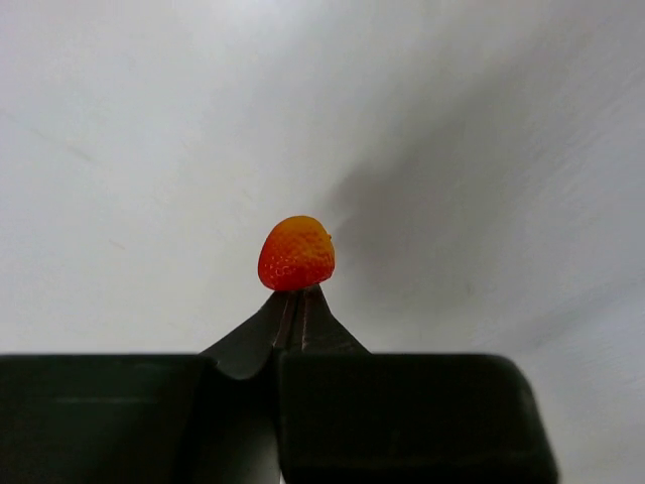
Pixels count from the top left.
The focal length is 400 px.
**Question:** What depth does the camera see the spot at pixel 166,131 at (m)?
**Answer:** ~0.167m

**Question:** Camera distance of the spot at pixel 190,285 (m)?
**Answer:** ~0.217m

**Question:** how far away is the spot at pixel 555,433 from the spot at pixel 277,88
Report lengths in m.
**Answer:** ~0.247m

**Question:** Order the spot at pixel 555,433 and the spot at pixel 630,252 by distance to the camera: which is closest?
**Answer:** the spot at pixel 630,252

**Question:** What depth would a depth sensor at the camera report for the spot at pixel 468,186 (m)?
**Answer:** ~0.157m

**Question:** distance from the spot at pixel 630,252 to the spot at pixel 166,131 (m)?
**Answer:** ~0.199m

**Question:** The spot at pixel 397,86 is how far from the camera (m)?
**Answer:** ~0.141m

